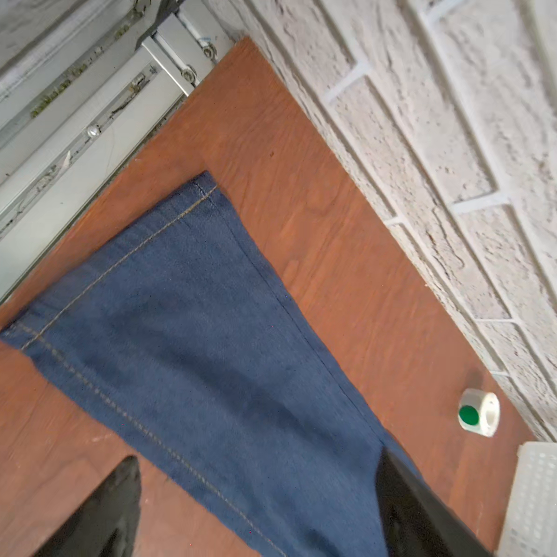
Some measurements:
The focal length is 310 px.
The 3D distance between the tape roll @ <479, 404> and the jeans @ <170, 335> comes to 42 centimeters.
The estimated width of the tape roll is 6 centimeters.
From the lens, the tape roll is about 41 centimeters away.
